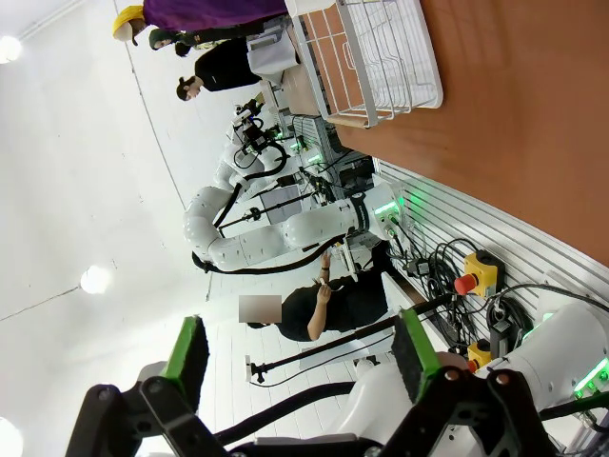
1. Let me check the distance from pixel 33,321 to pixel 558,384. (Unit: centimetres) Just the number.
618.0
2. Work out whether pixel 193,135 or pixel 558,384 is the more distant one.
pixel 193,135
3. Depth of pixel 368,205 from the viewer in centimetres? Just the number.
110.0
